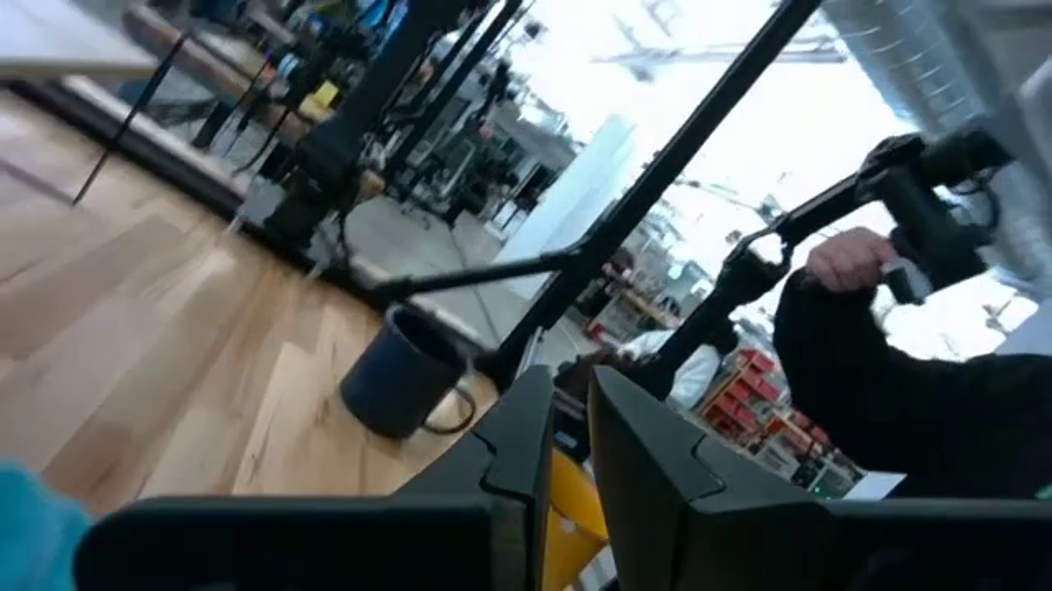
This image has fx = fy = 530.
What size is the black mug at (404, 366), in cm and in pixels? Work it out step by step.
True span ≈ 12.2 cm
Edges: (361, 419), (438, 327)
Span in the image = √((438 − 361)² + (419 − 327)²) = 120 px
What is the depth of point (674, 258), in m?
4.483
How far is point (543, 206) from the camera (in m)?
4.561
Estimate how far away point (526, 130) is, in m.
4.451
